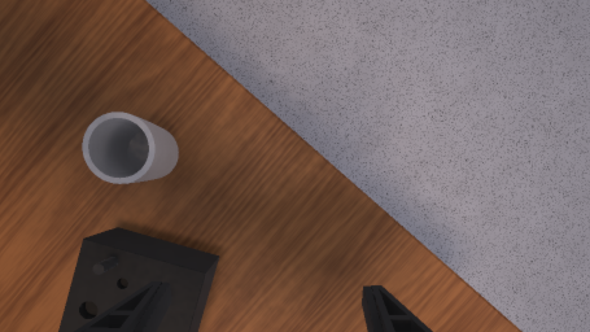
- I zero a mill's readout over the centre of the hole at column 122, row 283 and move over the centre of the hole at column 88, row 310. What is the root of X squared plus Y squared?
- 2.9 centimeters
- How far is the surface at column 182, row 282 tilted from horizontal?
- 0 deg
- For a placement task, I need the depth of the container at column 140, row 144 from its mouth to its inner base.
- 6.2 centimeters
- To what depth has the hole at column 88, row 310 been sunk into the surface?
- 0.9 centimeters
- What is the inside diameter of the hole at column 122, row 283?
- 0.8 centimeters
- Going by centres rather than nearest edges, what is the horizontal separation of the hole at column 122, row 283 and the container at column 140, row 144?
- 9.1 centimeters
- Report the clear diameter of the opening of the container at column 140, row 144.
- 3.8 centimeters
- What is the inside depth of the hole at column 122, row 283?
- 0.7 centimeters
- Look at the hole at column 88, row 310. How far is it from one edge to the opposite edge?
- 1.3 centimeters
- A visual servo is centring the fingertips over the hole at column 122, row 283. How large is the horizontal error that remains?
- 11.3 centimeters
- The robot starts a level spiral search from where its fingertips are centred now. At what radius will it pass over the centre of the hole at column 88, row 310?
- 14.1 centimeters
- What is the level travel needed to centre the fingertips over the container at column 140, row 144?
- 11.5 centimeters
